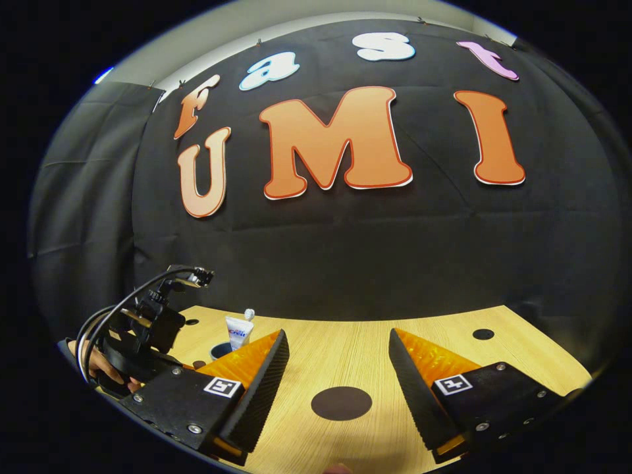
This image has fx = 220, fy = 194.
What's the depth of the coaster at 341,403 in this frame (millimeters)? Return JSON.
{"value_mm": 223}
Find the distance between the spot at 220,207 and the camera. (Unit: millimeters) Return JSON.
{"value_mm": 626}
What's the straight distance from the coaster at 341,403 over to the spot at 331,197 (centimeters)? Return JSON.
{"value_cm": 47.7}
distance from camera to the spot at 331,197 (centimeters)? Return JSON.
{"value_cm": 49.3}
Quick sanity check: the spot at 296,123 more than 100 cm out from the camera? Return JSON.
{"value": false}
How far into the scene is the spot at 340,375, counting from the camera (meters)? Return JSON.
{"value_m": 0.302}
